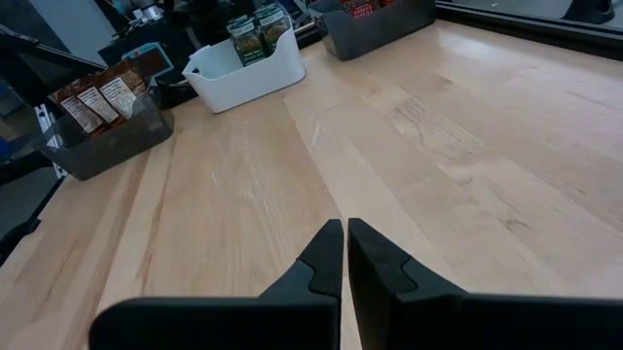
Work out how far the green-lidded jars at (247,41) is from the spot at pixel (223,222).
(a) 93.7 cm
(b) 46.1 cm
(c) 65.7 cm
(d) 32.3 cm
d
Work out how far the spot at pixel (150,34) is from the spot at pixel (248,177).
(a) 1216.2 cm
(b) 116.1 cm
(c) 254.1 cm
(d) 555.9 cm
c
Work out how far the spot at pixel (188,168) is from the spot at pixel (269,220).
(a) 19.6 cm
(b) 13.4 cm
a
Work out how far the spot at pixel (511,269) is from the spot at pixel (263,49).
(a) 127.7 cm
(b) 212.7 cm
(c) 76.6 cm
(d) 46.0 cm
d
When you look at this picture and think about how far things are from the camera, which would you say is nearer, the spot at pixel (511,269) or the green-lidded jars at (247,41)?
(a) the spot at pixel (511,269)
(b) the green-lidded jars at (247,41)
a
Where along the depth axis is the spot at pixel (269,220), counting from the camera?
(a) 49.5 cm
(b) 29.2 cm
b
